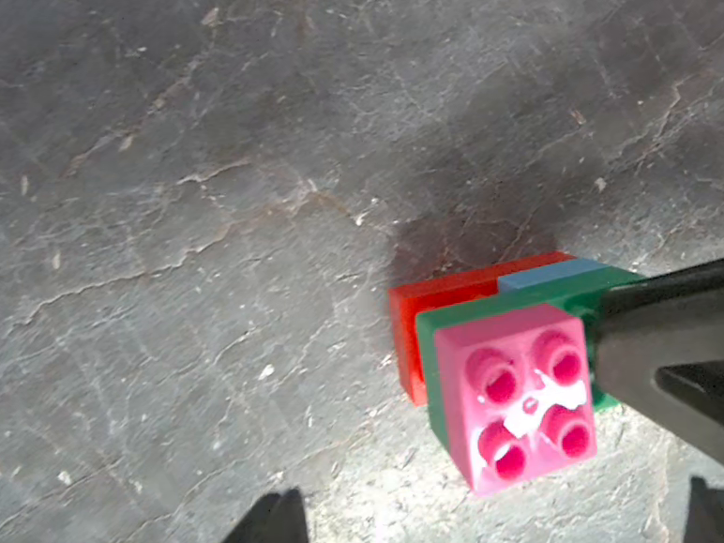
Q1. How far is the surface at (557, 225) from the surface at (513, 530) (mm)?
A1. 106 mm.

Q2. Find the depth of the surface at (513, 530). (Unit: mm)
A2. 237 mm.

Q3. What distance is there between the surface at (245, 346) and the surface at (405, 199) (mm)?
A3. 71 mm.

